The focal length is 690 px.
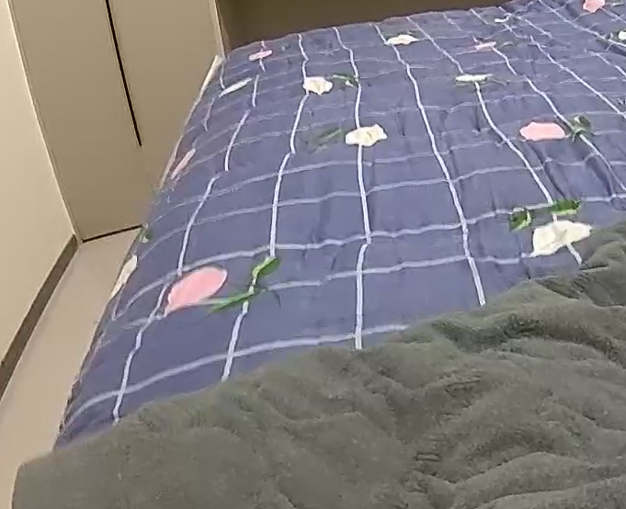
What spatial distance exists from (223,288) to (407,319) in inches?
4.98

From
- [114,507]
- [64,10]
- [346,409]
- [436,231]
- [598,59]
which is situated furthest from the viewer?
[64,10]

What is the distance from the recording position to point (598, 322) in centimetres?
26.7

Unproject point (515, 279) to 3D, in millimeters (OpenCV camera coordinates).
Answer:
(115, 13, 382)

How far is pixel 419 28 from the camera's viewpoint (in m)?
1.138

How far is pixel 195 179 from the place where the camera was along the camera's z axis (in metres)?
0.653

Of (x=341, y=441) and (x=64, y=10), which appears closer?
(x=341, y=441)

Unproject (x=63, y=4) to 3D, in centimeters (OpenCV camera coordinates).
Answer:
(-67.2, -68.5, 164.9)

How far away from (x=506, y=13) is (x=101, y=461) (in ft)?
3.890

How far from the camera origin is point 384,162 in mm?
582

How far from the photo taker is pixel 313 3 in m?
1.851

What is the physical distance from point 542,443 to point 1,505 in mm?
1142

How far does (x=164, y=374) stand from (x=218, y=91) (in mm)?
705

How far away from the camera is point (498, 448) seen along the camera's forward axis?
0.705 ft

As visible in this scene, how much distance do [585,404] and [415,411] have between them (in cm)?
6.1

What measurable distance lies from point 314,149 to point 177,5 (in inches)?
48.42

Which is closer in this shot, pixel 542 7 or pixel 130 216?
pixel 542 7

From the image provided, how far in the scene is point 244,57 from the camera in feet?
3.826

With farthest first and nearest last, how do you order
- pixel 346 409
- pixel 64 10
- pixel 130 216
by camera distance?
1. pixel 130 216
2. pixel 64 10
3. pixel 346 409

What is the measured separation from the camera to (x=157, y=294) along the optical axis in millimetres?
449

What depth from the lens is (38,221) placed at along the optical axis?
5.601 feet

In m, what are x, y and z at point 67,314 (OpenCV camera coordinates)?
(-0.607, 0.119, 1.615)

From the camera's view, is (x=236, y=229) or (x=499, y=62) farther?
(x=499, y=62)
